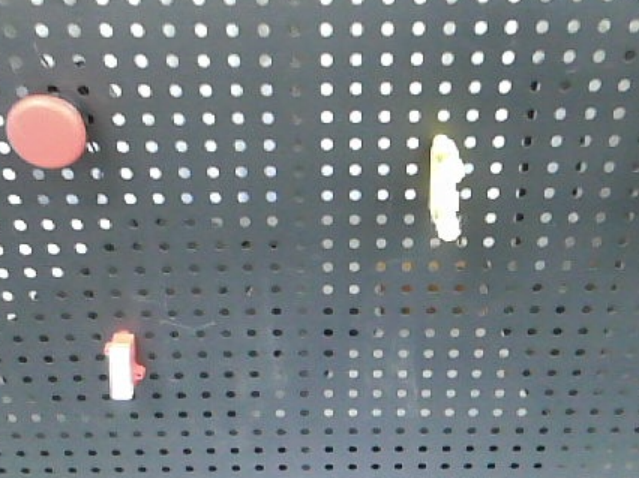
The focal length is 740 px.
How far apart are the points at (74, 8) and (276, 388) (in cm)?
25.8
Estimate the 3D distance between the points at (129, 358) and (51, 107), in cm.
16.2
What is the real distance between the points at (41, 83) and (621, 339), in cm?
37.3
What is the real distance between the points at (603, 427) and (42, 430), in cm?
37.4
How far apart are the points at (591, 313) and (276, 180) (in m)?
0.21
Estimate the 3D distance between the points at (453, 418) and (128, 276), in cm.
23.0
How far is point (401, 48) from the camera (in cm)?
38.1
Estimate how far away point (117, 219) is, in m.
0.42
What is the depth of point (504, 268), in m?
0.44
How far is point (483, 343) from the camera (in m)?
0.46
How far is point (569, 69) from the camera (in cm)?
39.0
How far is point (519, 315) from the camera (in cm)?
45.4
